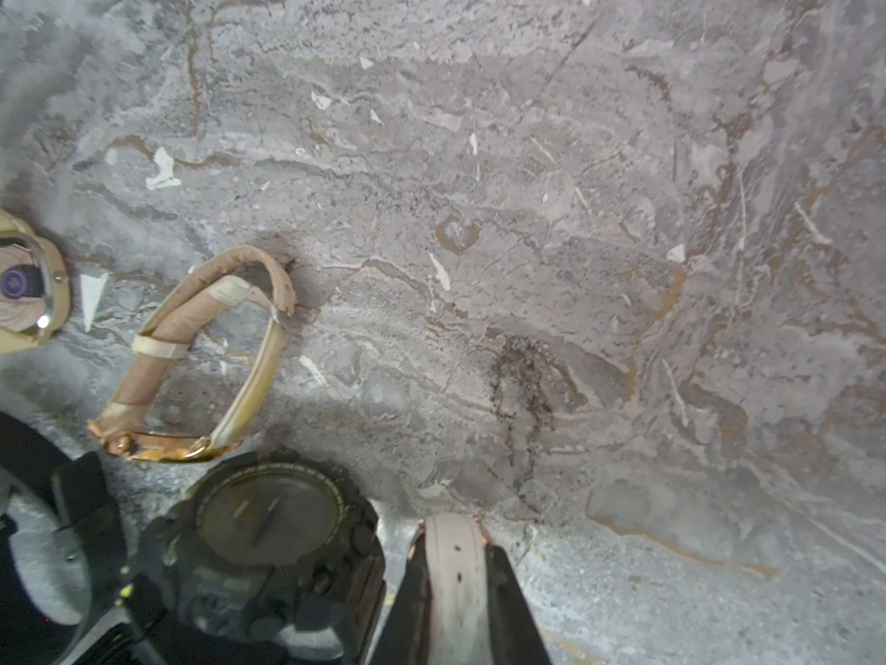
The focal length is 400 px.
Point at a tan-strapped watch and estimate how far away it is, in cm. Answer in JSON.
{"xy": [212, 288], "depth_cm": 13.1}
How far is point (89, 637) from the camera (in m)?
0.150
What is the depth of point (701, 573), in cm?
14.0
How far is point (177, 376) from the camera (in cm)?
14.6
